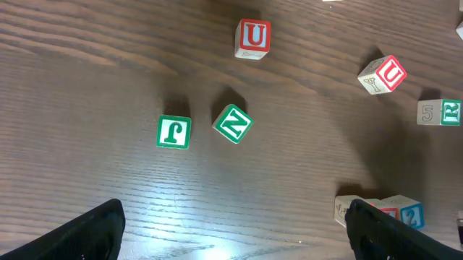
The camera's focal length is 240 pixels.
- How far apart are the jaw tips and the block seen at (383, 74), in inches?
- 9.8 inches
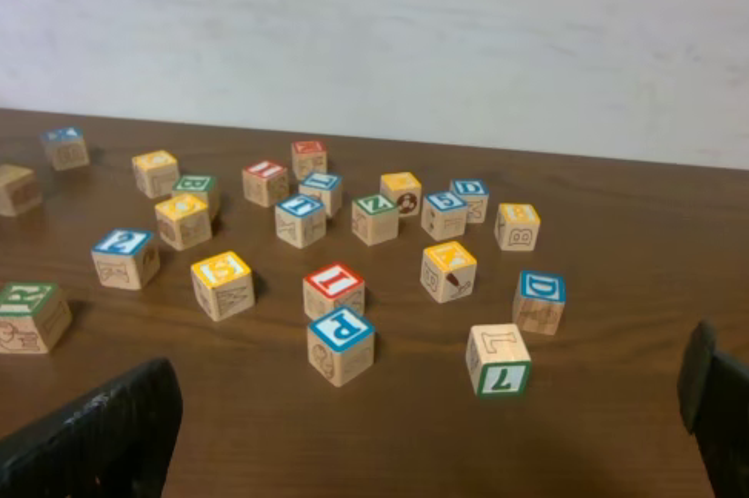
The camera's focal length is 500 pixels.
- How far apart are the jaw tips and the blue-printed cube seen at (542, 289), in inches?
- 10.3 inches
